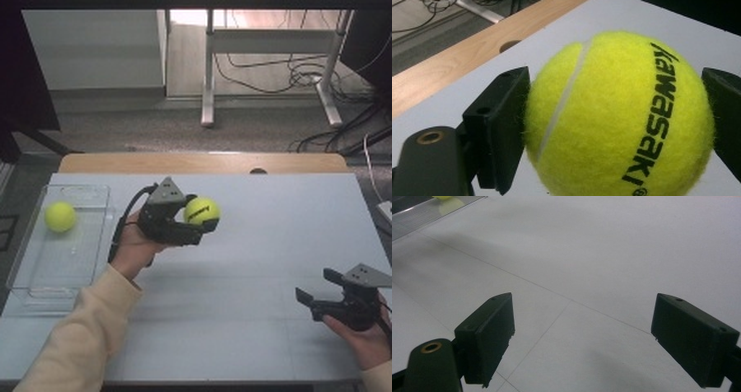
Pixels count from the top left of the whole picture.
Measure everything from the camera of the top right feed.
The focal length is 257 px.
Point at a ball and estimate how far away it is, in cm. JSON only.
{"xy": [616, 125], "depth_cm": 7.5}
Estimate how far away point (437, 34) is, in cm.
152.8
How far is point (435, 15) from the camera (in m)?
1.659
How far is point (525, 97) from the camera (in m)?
0.100
